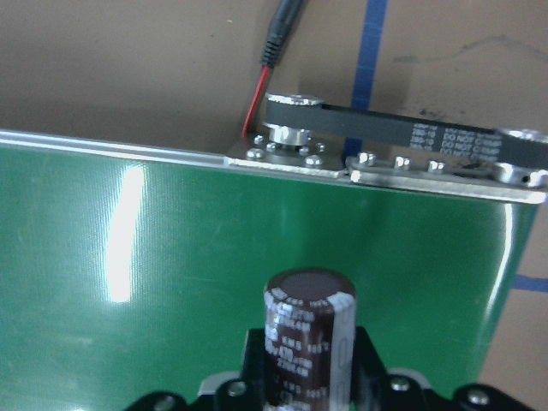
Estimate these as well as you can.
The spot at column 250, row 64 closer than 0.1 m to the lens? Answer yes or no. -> no
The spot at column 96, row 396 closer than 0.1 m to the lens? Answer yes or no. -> no
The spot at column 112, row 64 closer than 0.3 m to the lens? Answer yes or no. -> yes
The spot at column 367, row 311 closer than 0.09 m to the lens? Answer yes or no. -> no
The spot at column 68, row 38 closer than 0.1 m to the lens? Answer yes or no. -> no
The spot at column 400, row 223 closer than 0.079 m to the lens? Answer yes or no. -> no
